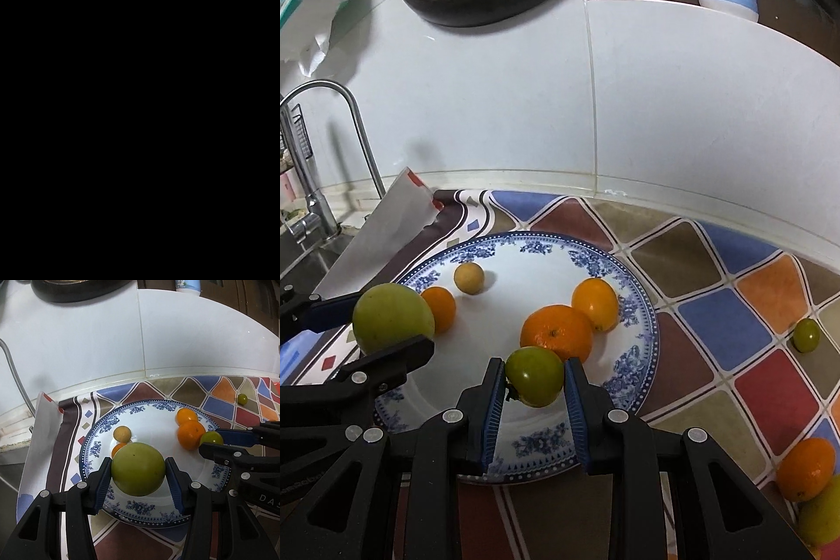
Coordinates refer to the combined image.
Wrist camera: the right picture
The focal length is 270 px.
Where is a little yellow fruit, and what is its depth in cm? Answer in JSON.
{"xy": [469, 277], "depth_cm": 21.2}
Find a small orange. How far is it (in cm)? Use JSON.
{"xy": [439, 308], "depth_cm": 18.3}
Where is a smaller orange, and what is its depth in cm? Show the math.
Location: (595, 303)
Edge pixels: (578, 284), (617, 323)
Apparent size = sqrt((617 - 578)**2 + (323 - 284)**2) = 55 px
Physical size ~ 3.6 cm
Depth = focal length * physical size / apparent size = 270 * 3.6 / 55 = 17.7 cm
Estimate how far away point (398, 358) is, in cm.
11.4
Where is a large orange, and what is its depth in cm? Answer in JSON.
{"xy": [556, 333], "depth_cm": 14.4}
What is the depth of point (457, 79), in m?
0.22
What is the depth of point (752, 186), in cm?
17.1
